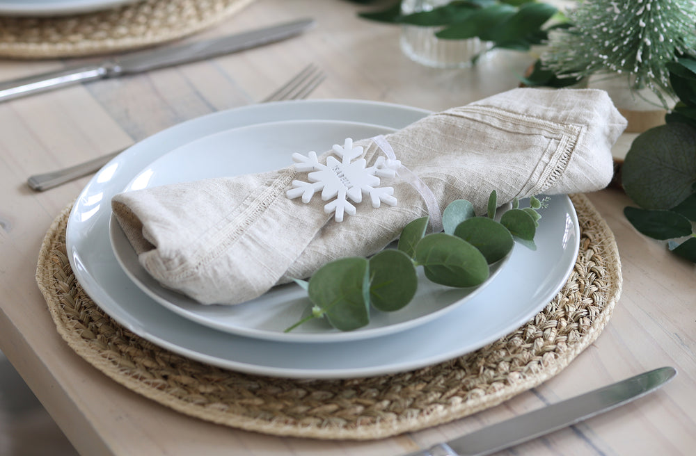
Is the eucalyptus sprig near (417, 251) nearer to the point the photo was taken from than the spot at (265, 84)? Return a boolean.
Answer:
True
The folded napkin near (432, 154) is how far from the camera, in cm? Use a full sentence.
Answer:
The estimated depth of the folded napkin near (432, 154) from the camera is 53.9 centimetres.
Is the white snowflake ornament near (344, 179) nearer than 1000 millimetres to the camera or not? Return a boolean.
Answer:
True
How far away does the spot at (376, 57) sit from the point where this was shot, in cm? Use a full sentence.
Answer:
Seen from the camera, the spot at (376, 57) lies at a depth of 76.8 centimetres.
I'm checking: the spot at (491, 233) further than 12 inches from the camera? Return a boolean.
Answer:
True
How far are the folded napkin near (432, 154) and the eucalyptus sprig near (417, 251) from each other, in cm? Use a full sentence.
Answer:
The real-world distance between the folded napkin near (432, 154) and the eucalyptus sprig near (417, 251) is approximately 8.4 centimetres.
